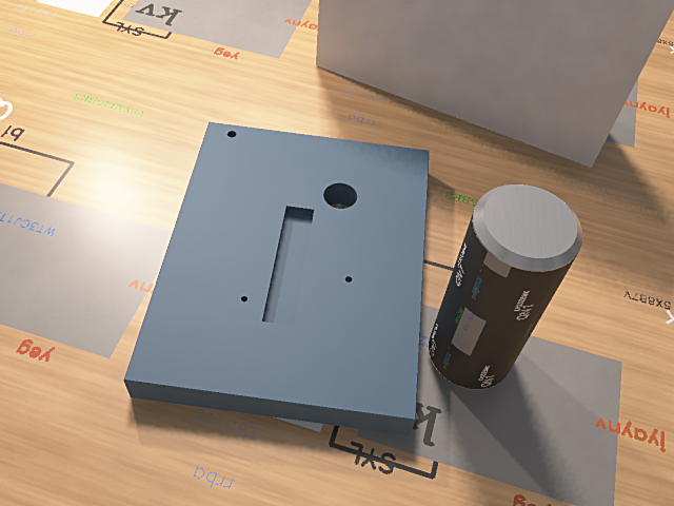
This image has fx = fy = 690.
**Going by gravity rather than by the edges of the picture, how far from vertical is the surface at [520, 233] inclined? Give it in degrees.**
About 90°.

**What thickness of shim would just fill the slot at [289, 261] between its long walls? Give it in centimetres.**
About 2 cm.

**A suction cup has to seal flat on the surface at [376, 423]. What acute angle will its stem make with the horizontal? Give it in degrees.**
About 0°.

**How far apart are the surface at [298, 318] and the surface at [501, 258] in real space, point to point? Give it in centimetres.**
About 14 cm.

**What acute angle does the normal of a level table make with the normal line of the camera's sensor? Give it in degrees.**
About 37°.

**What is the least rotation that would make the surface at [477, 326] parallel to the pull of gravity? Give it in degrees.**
About 0°.

